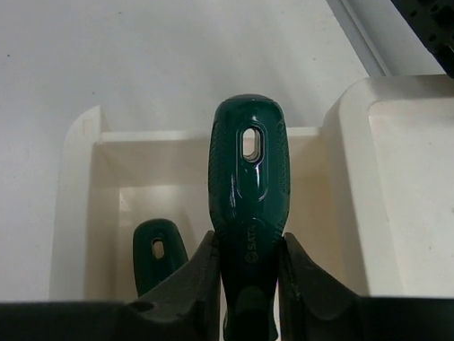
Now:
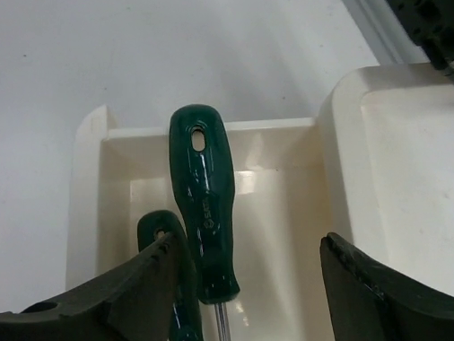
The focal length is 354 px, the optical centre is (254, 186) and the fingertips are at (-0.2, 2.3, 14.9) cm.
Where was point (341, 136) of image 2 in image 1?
[349, 147]
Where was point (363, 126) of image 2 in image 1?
[371, 137]
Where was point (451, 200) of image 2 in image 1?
out of view
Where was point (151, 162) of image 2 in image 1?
[144, 169]
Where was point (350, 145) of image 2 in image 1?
[358, 156]
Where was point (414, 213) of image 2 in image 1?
[423, 227]
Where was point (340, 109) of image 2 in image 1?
[348, 118]
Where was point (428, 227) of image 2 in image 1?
[437, 243]
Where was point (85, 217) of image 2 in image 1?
[73, 225]
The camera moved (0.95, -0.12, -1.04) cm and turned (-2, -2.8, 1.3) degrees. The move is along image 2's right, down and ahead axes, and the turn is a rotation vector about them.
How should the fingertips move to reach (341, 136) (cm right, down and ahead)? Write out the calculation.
Match in image 1: (349, 147)
Lens distortion: small
Corrected for the turn = (349, 147) rotated by (2, 2.8, -1.3) degrees = (367, 131)
Parallax in x = 367 - 341 = 26 px
Pixels from centre = 367 - 254 = 113 px
Depth = (focal length * move right - pixels from centre * move ahead) / parallax = (354 * 0.95 - 113 * (-1.04)) / 26 = (336.3 - (-117.52)) / 26 = 453.82 / 26 = 17.5 cm
Right of the camera = (x - centre x) * depth / focal length = (341 - 254) * 17.5 / 354 = 4.3 cm
Down from the camera = (y - centre y) * depth / focal length = (136 - 186) * 17.5 / 354 = -2.5 cm
From the fingertips = (right, down, depth) - fingertips = (4.3, -2.5, 17.5) - (-0.2, 2.3, 14.9) = (4.5, -4.8, 2.6) cm
Would closing now pinch that exact spot? no
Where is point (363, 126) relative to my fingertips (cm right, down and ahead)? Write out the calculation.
Match in image 1: (371, 137)
Lens distortion: small
Corrected for the turn = (371, 137) rotated by (2, 2.8, -1.3) degrees = (390, 120)
Parallax in x = 390 - 363 = 27 px
Pixels from centre = 390 - 254 = 136 px
Depth = (focal length * move right - pixels from centre * move ahead) / parallax = (354 * 0.95 - 136 * (-1.04)) / 27 = (336.3 - (-141.44)) / 27 = 477.74 / 27 = 17.7 cm
Right of the camera = (x - centre x) * depth / focal length = (363 - 254) * 17.7 / 354 = 5.5 cm
Down from the camera = (y - centre y) * depth / focal length = (126 - 186) * 17.7 / 354 = -3.0 cm
From the fingertips = (right, down, depth) - fingertips = (5.5, -3.0, 17.7) - (-0.2, 2.3, 14.9) = (5.7, -5.3, 2.8) cm
Would closing now pinch that exact spot? no
